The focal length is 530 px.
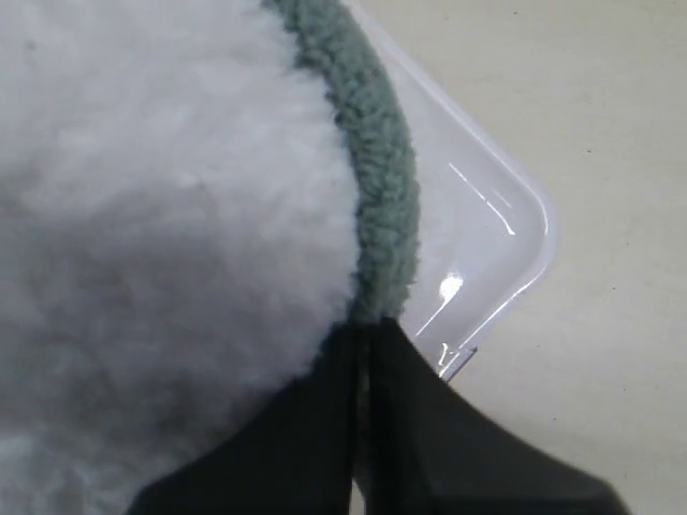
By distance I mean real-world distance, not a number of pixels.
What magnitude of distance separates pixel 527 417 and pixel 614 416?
4.2 cm

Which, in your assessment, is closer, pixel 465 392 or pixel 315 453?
pixel 315 453

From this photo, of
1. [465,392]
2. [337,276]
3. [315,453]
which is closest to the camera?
[315,453]

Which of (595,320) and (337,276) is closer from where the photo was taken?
(337,276)

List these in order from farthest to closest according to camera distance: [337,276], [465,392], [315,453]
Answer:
[465,392], [337,276], [315,453]

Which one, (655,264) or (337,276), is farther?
(655,264)

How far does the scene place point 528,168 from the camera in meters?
0.264

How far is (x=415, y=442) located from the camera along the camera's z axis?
6.8cm

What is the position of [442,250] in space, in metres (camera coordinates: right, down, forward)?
(0.048, 0.006, 0.254)

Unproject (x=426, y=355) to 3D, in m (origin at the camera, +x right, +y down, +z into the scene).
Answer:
(0.039, 0.055, 0.247)

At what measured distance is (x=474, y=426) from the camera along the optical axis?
73mm

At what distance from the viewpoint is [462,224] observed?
25.6cm

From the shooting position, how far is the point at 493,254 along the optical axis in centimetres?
25.5

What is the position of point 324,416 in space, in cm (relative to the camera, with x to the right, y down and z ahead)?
(-0.3, 2.6, 7.6)

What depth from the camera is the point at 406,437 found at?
2.80 inches

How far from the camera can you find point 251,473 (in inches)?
2.35

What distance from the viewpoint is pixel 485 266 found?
0.834 ft

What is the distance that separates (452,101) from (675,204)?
0.124 m

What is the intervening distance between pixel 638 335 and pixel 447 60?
0.538 feet

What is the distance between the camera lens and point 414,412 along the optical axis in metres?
0.077

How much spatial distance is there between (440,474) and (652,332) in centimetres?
24.5

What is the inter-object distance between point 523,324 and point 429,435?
0.655 feet
